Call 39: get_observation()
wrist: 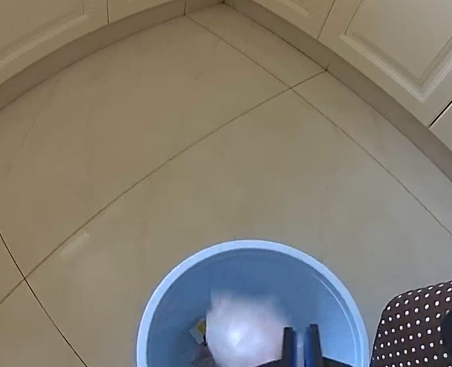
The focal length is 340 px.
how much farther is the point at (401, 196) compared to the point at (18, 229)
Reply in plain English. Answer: The point at (401, 196) sits 14.8 cm further back.
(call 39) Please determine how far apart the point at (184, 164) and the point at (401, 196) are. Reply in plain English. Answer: Estimated: 52.1 cm.
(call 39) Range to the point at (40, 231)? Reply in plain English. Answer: Roughly 61.0 cm from the viewpoint.
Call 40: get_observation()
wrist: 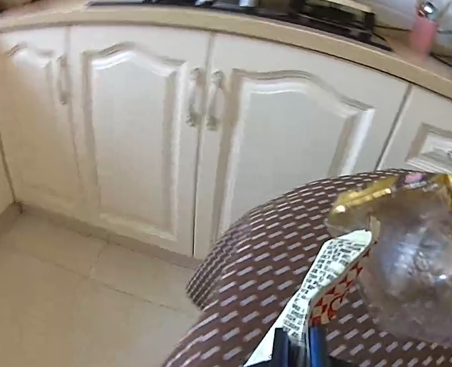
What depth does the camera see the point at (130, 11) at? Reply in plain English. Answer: It's about 67.6 cm away.
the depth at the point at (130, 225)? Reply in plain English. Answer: It's 105.1 cm away.
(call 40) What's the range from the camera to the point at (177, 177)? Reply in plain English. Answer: 88.8 cm from the camera.
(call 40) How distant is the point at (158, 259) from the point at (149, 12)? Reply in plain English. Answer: About 77.9 cm, straight-line.
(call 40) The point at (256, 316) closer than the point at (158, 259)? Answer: Yes.
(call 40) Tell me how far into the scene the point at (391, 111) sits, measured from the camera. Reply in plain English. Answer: It's 61.7 cm away.
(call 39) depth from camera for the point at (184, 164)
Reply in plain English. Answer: It's about 72.1 cm away.
